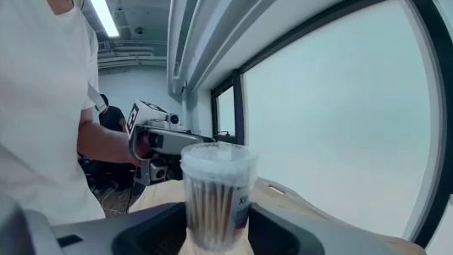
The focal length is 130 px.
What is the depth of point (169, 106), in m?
2.84
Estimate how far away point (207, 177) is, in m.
0.07
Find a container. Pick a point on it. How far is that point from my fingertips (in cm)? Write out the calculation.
Where the fingertips would meet: pixel (211, 201), depth ≈ 10.7 cm
Container: pixel (217, 191), depth ≈ 7.1 cm
Ahead = object depth − fingertip depth = 7.1 − 10.7 = -3.6 cm
Right of the fingertips ≈ 0.6 cm
Down from the fingertips ≈ -2.4 cm
Total distance = √(ahead² + right² + down²) = √((-3.6)² + 0.6² + (-2.4)²) = 4.4 cm
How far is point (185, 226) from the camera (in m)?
0.09
